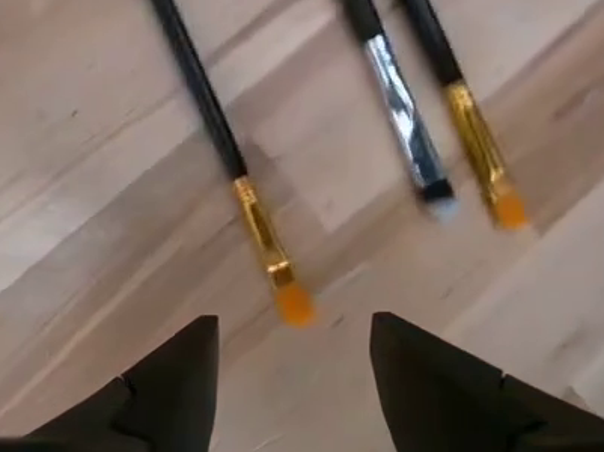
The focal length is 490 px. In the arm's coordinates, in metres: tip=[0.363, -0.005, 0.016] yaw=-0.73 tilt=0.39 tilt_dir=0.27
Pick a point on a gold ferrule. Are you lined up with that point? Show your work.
Gold ferrule: pixel (274, 261)
Where the gripper would land: (277, 313)
Offset right in the image ~ -0.001 m
Offset up in the image ~ 0.014 m
Image right, in the arm's axes = (cos(yaw), sin(yaw)) = (cos(-0.73), sin(-0.73)) = (0.745, -0.667)
Image up, in the arm's axes = (-sin(yaw), cos(yaw)) = (0.667, 0.745)
Move = offset right * image right + offset up * image up = -0.001 * (0.745, -0.667) + 0.014 * (0.667, 0.745) = (0.009, 0.011) m
New position = tip + move = (0.363, -0.005) + (0.009, 0.011) = (0.372, 0.006) m
Length of the move = sqrt(0.009**2 + 0.011**2) = 0.014 m
Lined up (within 0.02 m)? 0.014 < 0.02, so yes
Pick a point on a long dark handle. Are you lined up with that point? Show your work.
Long dark handle: pixel (172, 21)
Where the gripper would land: (277, 313)
Offset right in the image ~ -0.027 m
Offset up in the image ~ 0.074 m
Image right, in the arm's axes = (cos(yaw), sin(yaw)) = (cos(-0.73), sin(-0.73)) = (0.745, -0.667)
Image up, in the arm's axes = (-sin(yaw), cos(yaw)) = (0.667, 0.745)
Move = offset right * image right + offset up * image up = -0.027 * (0.745, -0.667) + 0.074 * (0.667, 0.745) = (0.029, 0.073) m
New position = tip + move = (0.363, -0.005) + (0.029, 0.073) = (0.392, 0.068) m
Length of the move = sqrt(0.029**2 + 0.073**2) = 0.079 m
Lined up (within 0.02 m)? 0.079 >= 0.02, so no
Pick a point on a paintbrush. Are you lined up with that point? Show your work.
Paintbrush: pixel (295, 306)
Where the gripper would land: (277, 313)
Offset right in the image ~ 0.006 m
Offset up in the image ~ 0.001 m
Image right, in the arm's axes = (cos(yaw), sin(yaw)) = (cos(-0.73), sin(-0.73)) = (0.745, -0.667)
Image up, in the arm's axes = (-sin(yaw), cos(yaw)) = (0.667, 0.745)
Move = offset right * image right + offset up * image up = 0.006 * (0.745, -0.667) + 0.001 * (0.667, 0.745) = (0.005, -0.003) m
New position = tip + move = (0.363, -0.005) + (0.005, -0.003) = (0.368, -0.008) m
Length of the move = sqrt(0.005**2 + (-0.003)**2) = 0.006 m
Lined up (within 0.02 m)? 0.006 < 0.02, so yes
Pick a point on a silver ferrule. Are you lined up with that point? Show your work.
Silver ferrule: pixel (425, 166)
Where the gripper would land: (277, 313)
Offset right in the image ~ 0.043 m
Offset up in the image ~ 0.041 m
Image right, in the arm's axes = (cos(yaw), sin(yaw)) = (cos(-0.73), sin(-0.73)) = (0.745, -0.667)
Image up, in the arm's axes = (-sin(yaw), cos(yaw)) = (0.667, 0.745)
Move = offset right * image right + offset up * image up = 0.043 * (0.745, -0.667) + 0.041 * (0.667, 0.745) = (0.059, 0.002) m
New position = tip + move = (0.363, -0.005) + (0.059, 0.002) = (0.422, -0.003) m
Length of the move = sqrt(0.059**2 + 0.002**2) = 0.059 m
Lined up (within 0.02 m)? 0.059 >= 0.02, so no
